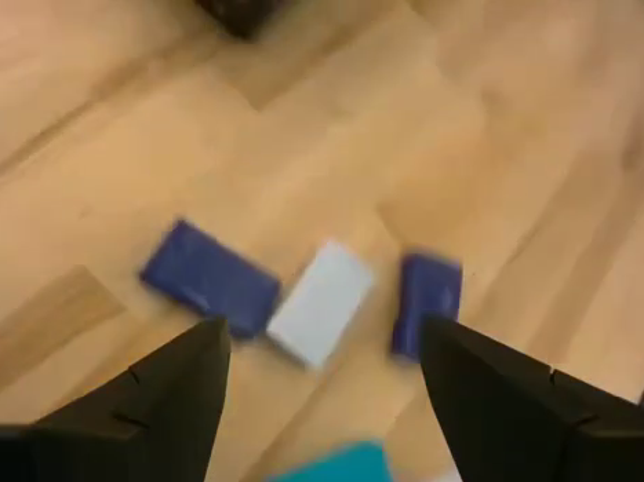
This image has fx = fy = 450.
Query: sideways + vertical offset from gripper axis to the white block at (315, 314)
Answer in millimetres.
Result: To center the white block at (315, 314) on the tool axis, the gripper moves 4 millimetres right and 53 millimetres down.
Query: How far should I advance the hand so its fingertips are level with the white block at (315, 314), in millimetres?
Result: The white block at (315, 314): 108 millimetres.
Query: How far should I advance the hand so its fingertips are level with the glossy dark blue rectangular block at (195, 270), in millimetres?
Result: The glossy dark blue rectangular block at (195, 270): 104 millimetres.
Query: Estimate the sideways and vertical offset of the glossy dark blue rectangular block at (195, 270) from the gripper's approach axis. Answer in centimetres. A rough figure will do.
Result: To line the gripper up with the glossy dark blue rectangular block at (195, 270) in its own frame, it should move 5 centimetres left and 3 centimetres down.
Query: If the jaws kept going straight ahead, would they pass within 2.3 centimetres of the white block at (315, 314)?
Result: nope
